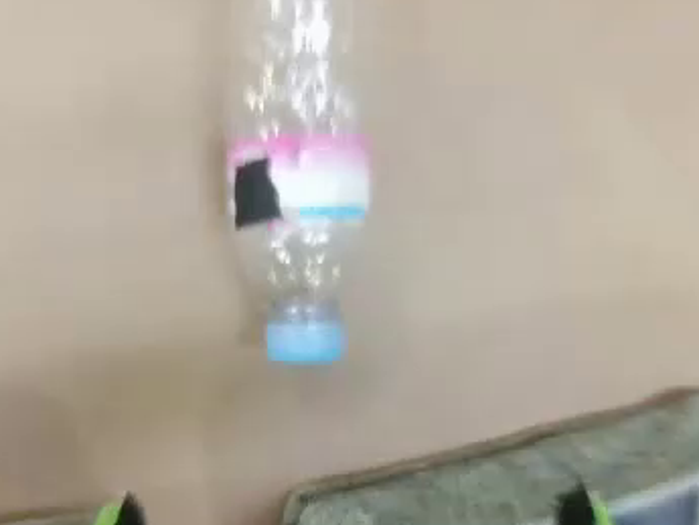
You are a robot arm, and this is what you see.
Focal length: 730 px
Question: Is pixel (43, 45) further back in the scene than pixel (495, 323)?
Answer: No

Question: What's the spatial distance between pixel (207, 63) and pixel (43, 45) (m)? Use a full sentence.
Answer: The direct distance between pixel (207, 63) and pixel (43, 45) works out to 0.072 m.

Question: Which is farther away in this picture, pixel (546, 471) or pixel (651, 126)? Use a full sentence.
Answer: Comparing how far pixel (546, 471) and pixel (651, 126) are from the camera, the farther is pixel (651, 126).

Question: Please determine how far apart pixel (546, 471) and pixel (651, 126) are. (Unit: m) Use a full sentence.
Answer: The distance separating pixel (546, 471) and pixel (651, 126) is roughly 0.187 m.

Question: depth from camera for pixel (146, 104)
(Unit: m) Use a full sentence.
Answer: Pixel (146, 104) sits 0.301 m from the camera.

Question: What's the distance from my viewpoint to pixel (207, 63) (m)? Use a full sentence.
Answer: The estimated depth of pixel (207, 63) from the camera is 0.307 m.

Question: For this image, determine the depth of pixel (371, 286). (Unit: m) Use a full sentence.
Answer: The distance between the camera and pixel (371, 286) comes out to 0.330 m.

